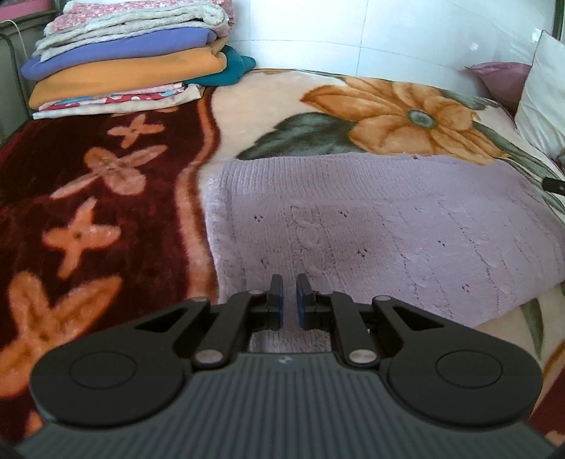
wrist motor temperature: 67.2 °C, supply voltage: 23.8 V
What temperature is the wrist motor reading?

67.2 °C

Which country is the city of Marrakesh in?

Marrakesh is in Morocco.

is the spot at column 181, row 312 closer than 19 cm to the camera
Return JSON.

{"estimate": true}

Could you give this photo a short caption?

A gripper hovers over a knitted piece of fabric spread out near a stack of folded cloths.

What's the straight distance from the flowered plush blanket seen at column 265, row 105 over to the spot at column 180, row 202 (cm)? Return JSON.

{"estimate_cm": 28.8}

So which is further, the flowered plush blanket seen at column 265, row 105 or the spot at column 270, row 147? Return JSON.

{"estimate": "flowered plush blanket seen at column 265, row 105"}

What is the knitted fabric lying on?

It is lying on a plush cover with a large floral pattern.

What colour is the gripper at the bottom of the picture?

Black

